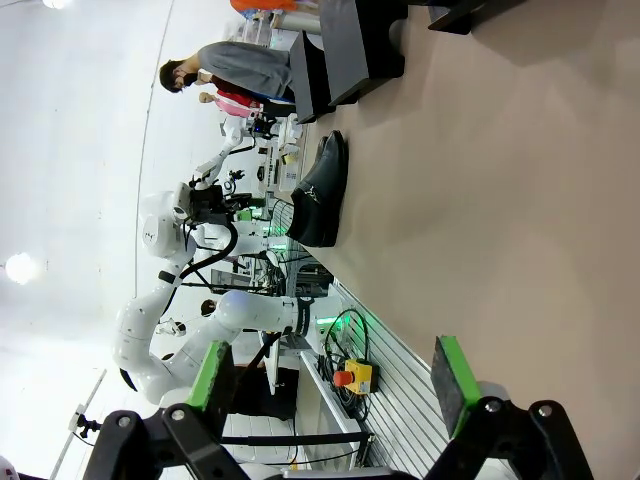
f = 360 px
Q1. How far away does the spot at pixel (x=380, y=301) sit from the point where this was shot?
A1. 57.4 cm.

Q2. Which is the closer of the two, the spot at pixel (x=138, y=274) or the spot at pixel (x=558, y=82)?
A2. The spot at pixel (x=558, y=82).

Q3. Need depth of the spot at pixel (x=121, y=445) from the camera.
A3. 7.4 cm.

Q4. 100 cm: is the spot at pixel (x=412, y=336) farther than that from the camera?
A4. Nope.

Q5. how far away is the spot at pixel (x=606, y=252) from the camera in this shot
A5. 20.3 cm.

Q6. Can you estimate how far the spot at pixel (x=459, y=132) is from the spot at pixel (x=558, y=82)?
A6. 15.8 cm.

